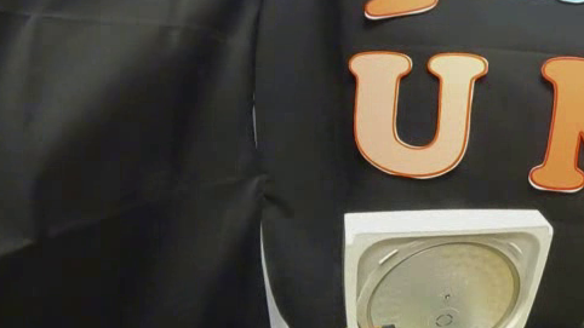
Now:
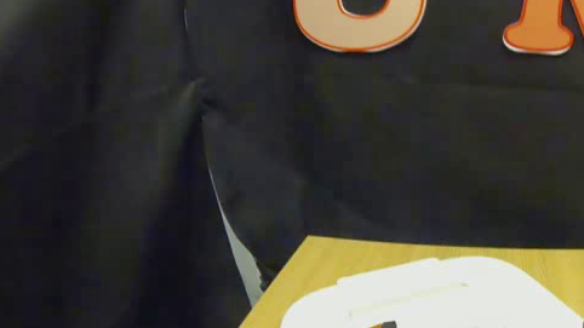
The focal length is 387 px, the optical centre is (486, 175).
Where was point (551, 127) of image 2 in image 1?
[564, 249]
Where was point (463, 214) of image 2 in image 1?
hidden
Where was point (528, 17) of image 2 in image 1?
[550, 160]
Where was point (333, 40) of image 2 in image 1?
[388, 164]
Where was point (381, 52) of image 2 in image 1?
[427, 180]
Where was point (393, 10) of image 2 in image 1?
[440, 145]
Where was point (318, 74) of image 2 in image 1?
[368, 184]
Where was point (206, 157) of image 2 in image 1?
[259, 242]
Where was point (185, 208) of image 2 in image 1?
[236, 283]
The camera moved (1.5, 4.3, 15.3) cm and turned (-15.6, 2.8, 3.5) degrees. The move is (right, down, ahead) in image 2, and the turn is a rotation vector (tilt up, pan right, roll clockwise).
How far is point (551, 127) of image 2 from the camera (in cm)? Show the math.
Same point in image 1: (564, 249)
Lens distortion: too large to triangulate
Depth ≈ 67.9 cm
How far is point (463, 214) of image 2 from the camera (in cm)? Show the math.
Same point in image 1: hidden, so can't triangulate
Depth ≈ 78.0 cm
